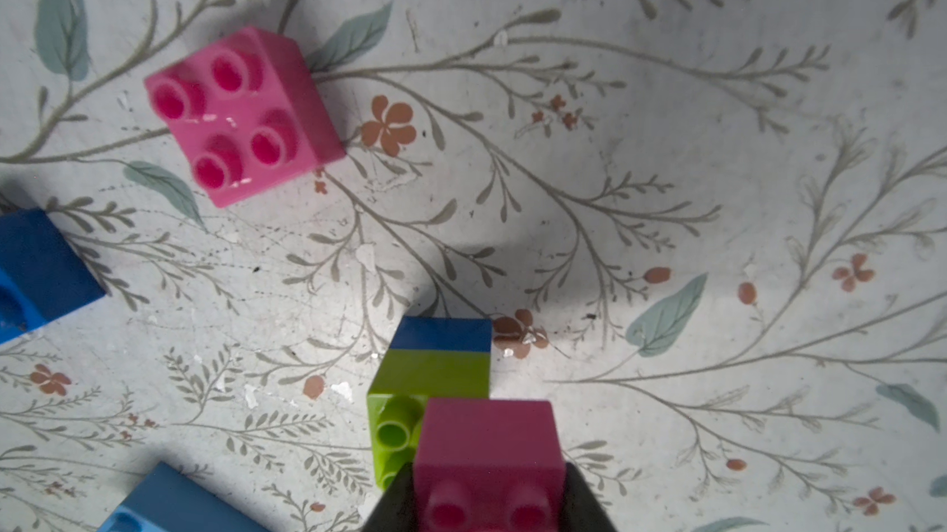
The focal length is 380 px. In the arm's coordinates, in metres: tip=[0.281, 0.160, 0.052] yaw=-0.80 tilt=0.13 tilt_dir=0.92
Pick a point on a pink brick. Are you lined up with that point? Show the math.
Pink brick: at (488, 439)
Where the gripper would land: (495, 482)
Offset right in the image ≈ -0.002 m
Offset up in the image ≈ 0.017 m
Image right, in the arm's axes = (cos(yaw), sin(yaw)) = (cos(-0.80), sin(-0.80)) = (0.697, -0.717)
Image up, in the arm's axes = (-sin(yaw), cos(yaw)) = (0.717, 0.697)
Move = offset right * image right + offset up * image up = -0.002 * (0.697, -0.717) + 0.017 * (0.717, 0.697) = (0.011, 0.013) m
New position = tip + move = (0.281, 0.160) + (0.011, 0.013) = (0.292, 0.173) m
Distance to move = sqrt(0.011^2 + 0.013^2) = 0.017 m
Lined up (within 0.02 m)? 0.017 < 0.02, so yes
